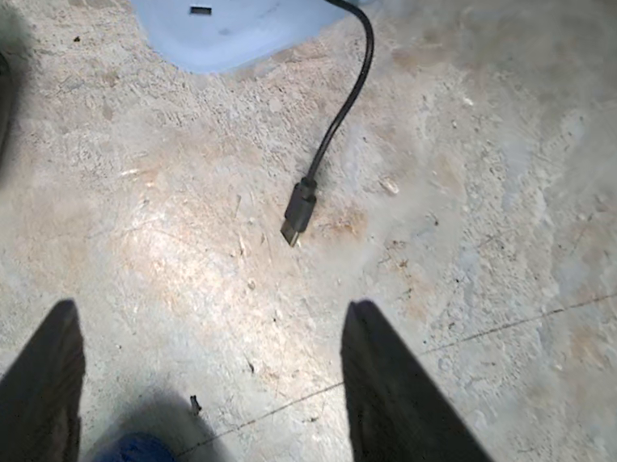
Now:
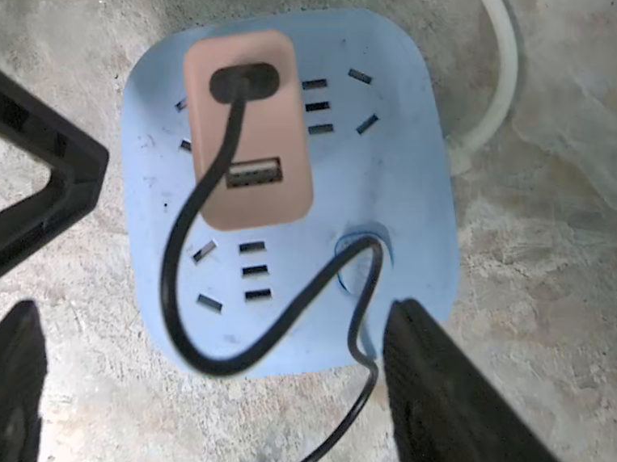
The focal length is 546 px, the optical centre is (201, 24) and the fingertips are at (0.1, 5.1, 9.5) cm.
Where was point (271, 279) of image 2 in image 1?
out of view
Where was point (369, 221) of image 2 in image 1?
out of view
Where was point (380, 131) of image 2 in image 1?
out of view
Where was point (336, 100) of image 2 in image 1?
out of view
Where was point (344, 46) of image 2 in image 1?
out of view
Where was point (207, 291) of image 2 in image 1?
[195, 1]
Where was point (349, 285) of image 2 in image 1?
out of view
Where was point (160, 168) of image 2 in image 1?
out of view
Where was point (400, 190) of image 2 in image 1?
out of view
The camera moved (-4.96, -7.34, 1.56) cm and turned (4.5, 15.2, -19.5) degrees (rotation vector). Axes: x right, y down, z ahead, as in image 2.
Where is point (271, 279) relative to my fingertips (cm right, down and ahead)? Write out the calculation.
Same point in image 1: out of view, so can't triangulate
Depth ≈ 15.6 cm
Right of the camera ≈ 2.0 cm
Down from the camera ≈ 6.8 cm
Offset = (right, down, depth) - fingertips = (2.0, 6.8, 15.6) - (0.1, 5.1, 9.5) = (1.9, 1.7, 6.1) cm
Between the fingers? no
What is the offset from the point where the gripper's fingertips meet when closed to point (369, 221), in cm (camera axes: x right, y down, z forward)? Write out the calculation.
Same point in image 1: out of view, so can't triangulate
Depth ≈ 16.0 cm
Right of the camera ≈ 4.9 cm
Down from the camera ≈ 5.4 cm
Offset = (right, down, depth) - fingertips = (4.9, 5.4, 16.0) - (0.1, 5.1, 9.5) = (4.8, 0.3, 6.5) cm
Between the fingers? no
